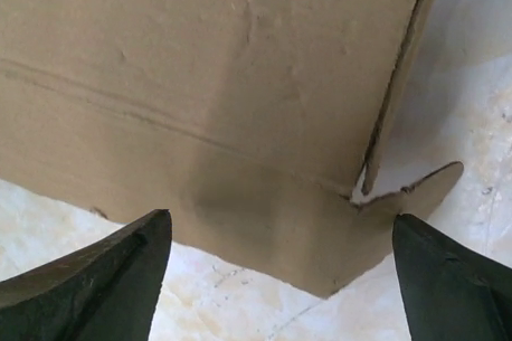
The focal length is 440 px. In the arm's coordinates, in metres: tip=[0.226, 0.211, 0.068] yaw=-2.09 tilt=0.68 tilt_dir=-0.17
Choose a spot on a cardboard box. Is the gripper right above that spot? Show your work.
Cardboard box: pixel (197, 57)
Going straight down, the gripper lands at: (278, 226)
Gap right in the image ≈ -0.025 m
Gap up in the image ≈ 0.055 m
Image right, in the arm's axes = (cos(yaw), sin(yaw)) = (cos(-2.09), sin(-2.09)) = (-0.496, -0.868)
Image up, in the arm's axes = (-sin(yaw), cos(yaw)) = (0.868, -0.496)
Move = gap right × image right + gap up × image up = -0.025 × (-0.496, -0.868) + 0.055 × (0.868, -0.496) = (0.060, -0.006) m
Target = tip + move = (0.226, 0.211) + (0.060, -0.006) = (0.286, 0.205) m
Length of the move = √(0.060² + (-0.006)²) = 0.060 m
Lined up (within 0.02 m)? 0.060 ≥ 0.02, so no
